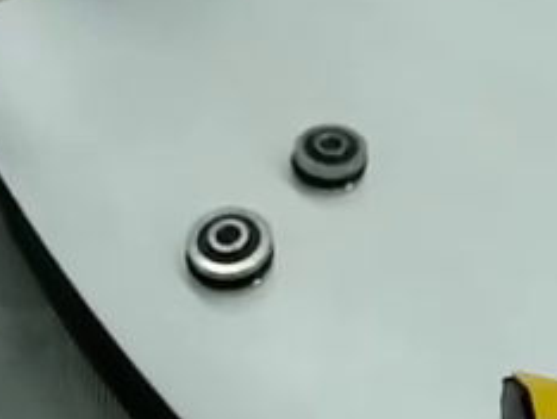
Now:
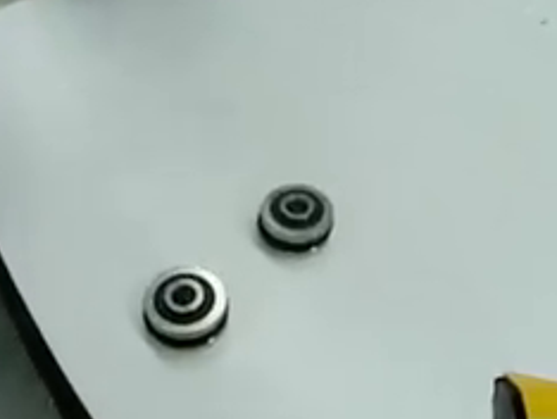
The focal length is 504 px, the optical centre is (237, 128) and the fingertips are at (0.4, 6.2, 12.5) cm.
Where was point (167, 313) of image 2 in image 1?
[211, 253]
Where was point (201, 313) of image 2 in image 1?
[246, 252]
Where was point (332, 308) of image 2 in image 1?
[369, 249]
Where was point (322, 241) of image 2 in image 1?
[358, 177]
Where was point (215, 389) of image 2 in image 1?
[262, 335]
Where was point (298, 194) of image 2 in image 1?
[331, 132]
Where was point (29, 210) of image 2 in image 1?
[54, 177]
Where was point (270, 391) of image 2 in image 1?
[312, 340]
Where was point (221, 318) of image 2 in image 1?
[266, 257]
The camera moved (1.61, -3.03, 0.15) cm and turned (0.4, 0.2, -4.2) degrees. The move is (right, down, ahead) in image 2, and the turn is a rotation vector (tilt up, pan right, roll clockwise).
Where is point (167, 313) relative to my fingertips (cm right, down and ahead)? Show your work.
Same point in image 1: (211, 253)
Lens distortion: too large to triangulate
Depth ≈ 23.1 cm
Right of the camera ≈ -3.4 cm
Down from the camera ≈ 8.9 cm
From the fingertips = (right, down, depth) - fingertips = (-3.4, 8.9, 23.1) - (0.4, 6.2, 12.5) = (-3.8, 2.7, 10.6) cm
Between the fingers? no
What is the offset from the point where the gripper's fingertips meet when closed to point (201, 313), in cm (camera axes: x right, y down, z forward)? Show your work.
Same point in image 1: (246, 252)
Lens distortion: too large to triangulate
Depth ≈ 23.0 cm
Right of the camera ≈ -1.7 cm
Down from the camera ≈ 8.8 cm
From the fingertips = (right, down, depth) - fingertips = (-1.7, 8.8, 23.0) - (0.4, 6.2, 12.5) = (-2.1, 2.6, 10.5) cm
Between the fingers? no
